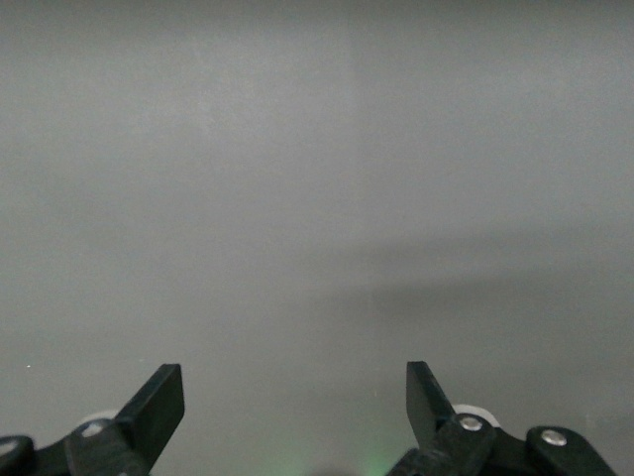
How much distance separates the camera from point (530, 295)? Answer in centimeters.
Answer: 60.3 centimeters
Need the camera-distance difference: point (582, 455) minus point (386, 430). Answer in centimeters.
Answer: -56.3 centimeters
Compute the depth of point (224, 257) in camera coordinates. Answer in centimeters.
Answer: 58.7 centimeters
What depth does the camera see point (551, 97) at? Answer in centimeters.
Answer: 53.8 centimeters
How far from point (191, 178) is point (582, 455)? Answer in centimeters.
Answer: 55.1 centimeters
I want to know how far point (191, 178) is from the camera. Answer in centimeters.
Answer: 56.0 centimeters
